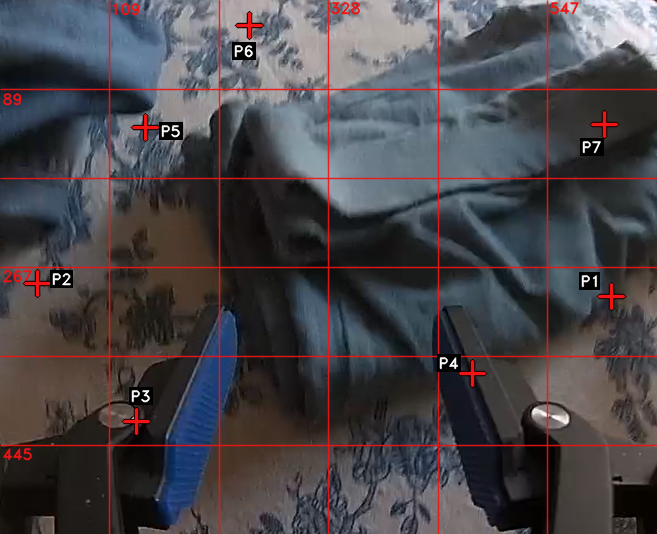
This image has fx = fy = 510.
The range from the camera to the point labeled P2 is 6 inches.
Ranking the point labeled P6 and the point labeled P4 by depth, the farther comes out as the point labeled P6.
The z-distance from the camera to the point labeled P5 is 8 inches.
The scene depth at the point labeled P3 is 3 inches.
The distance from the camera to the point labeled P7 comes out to 7 inches.
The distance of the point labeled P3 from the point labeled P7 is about 7 inches.
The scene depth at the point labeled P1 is 7 inches.
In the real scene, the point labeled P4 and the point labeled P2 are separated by 6 inches, point to point.
